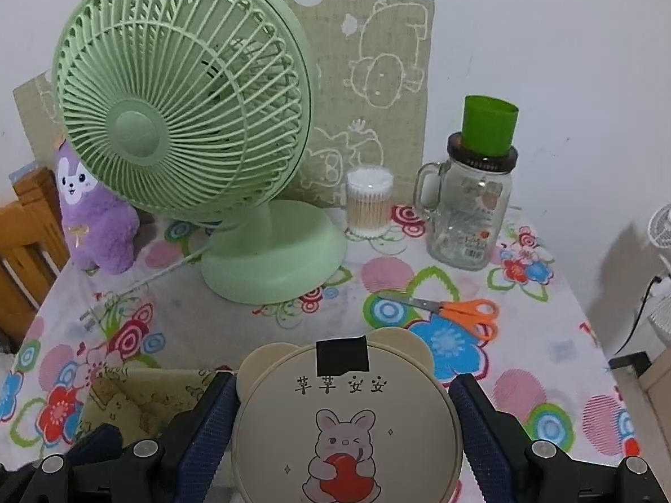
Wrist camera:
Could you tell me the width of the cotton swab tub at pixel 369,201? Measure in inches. Roughly 2.1 in
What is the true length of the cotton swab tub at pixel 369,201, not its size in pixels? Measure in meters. Roughly 0.088 m
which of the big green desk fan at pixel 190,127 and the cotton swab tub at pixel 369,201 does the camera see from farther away The cotton swab tub
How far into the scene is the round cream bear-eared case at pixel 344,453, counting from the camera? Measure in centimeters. Roughly 9.9 cm
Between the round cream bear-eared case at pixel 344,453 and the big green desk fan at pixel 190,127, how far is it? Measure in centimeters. Roughly 19.0 cm
